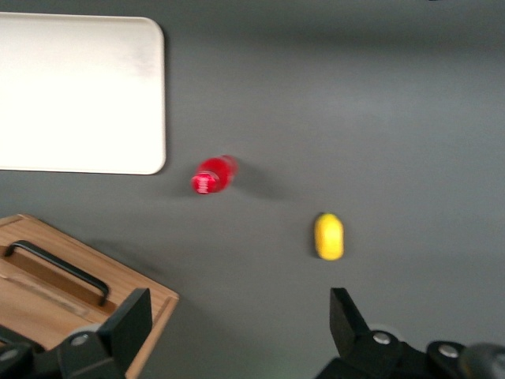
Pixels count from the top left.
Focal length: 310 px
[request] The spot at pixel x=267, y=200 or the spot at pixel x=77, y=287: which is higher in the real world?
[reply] The spot at pixel x=77, y=287
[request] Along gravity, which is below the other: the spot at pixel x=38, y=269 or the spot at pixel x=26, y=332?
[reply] The spot at pixel x=38, y=269
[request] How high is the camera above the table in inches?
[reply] 22.0 inches
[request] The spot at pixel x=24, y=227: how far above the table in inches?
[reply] 1.6 inches
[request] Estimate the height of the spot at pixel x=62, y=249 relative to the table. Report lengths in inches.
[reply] 2.0 inches
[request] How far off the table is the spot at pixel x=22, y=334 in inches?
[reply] 9.1 inches
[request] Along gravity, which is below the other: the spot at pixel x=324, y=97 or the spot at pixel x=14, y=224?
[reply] The spot at pixel x=324, y=97
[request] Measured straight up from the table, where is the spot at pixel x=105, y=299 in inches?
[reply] 5.0 inches
